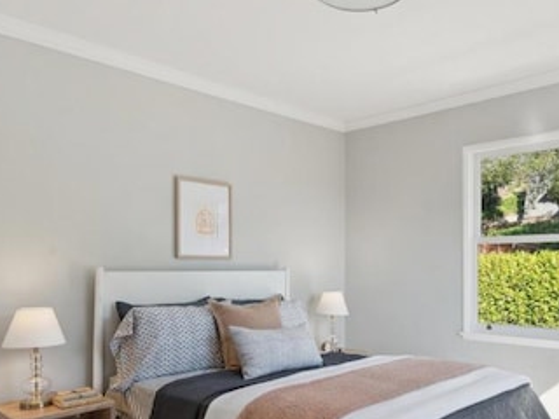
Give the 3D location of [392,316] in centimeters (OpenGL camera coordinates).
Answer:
(97, -93, -434)

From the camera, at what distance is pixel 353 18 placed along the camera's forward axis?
9.61 feet

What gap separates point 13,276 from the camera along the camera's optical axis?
2.99 m

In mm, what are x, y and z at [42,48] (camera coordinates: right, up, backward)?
(-1302, 880, -3249)

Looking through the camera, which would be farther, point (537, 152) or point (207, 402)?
point (537, 152)

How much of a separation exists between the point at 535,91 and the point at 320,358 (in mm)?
2371

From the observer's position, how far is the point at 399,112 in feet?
14.6

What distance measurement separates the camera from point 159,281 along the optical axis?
11.4ft

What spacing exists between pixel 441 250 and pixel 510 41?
164 centimetres

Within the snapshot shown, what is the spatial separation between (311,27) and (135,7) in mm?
918

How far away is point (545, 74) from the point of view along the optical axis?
3.51 metres

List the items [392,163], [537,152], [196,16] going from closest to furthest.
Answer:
[196,16] → [537,152] → [392,163]

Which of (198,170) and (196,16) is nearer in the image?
(196,16)

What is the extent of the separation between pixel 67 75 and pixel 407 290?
112 inches

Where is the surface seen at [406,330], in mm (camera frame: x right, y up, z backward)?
(1070, -1021, -4214)

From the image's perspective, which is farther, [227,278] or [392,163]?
[392,163]

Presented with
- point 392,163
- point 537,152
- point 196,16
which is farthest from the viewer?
point 392,163

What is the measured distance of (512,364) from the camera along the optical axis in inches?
139

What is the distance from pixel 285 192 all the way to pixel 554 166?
207cm

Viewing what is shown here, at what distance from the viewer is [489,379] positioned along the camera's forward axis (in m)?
2.53

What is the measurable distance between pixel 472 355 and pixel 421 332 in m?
0.48

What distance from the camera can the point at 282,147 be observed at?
443 cm

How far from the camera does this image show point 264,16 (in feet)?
9.69
